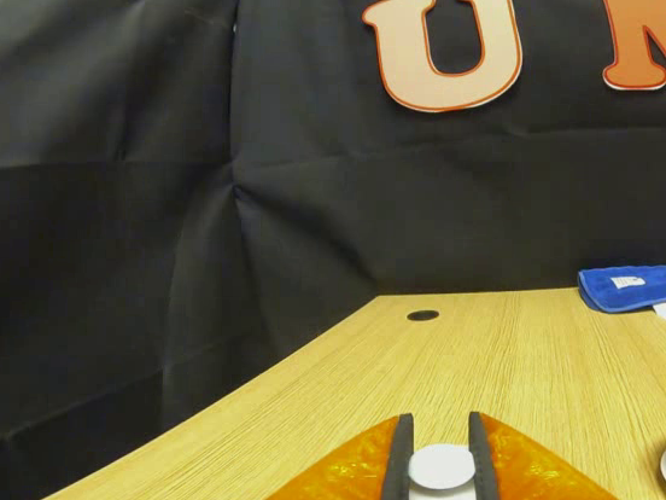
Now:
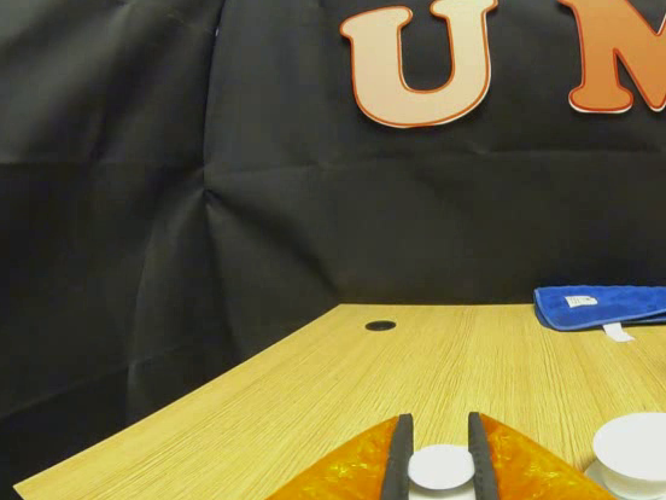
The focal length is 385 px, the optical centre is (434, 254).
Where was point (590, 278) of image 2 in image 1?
[635, 258]
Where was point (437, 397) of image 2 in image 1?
[492, 387]
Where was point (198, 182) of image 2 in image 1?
[226, 178]
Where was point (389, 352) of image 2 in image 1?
[435, 342]
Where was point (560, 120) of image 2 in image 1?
[596, 98]
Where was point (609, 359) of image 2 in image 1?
[664, 339]
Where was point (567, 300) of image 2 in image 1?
[614, 281]
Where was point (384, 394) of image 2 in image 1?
[435, 386]
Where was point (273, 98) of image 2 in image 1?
[298, 89]
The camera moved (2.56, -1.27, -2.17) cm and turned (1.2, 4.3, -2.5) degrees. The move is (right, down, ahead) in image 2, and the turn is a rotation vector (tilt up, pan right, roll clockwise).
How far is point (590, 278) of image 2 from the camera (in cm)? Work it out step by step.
Same point in image 1: (635, 258)
Lens distortion: too large to triangulate
Depth ≈ 73.9 cm
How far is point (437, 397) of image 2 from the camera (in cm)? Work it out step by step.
Same point in image 1: (492, 387)
Lens distortion: too large to triangulate
Depth ≈ 43.1 cm
